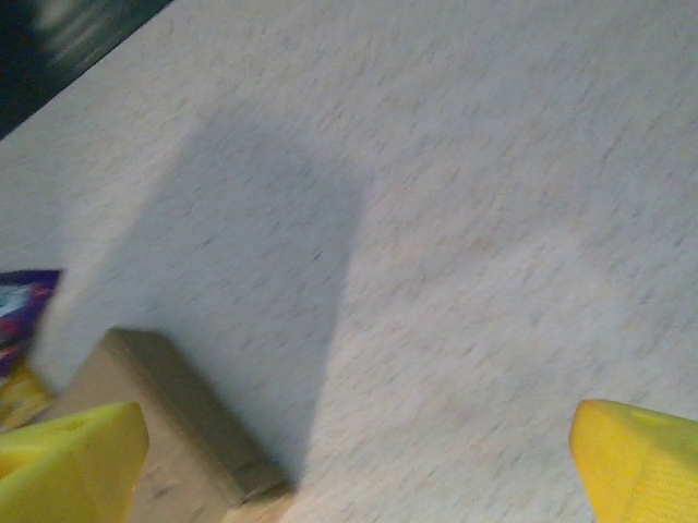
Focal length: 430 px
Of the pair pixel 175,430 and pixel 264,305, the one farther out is pixel 264,305.
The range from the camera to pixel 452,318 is 26.9 centimetres.
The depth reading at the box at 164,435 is 26.5 centimetres.
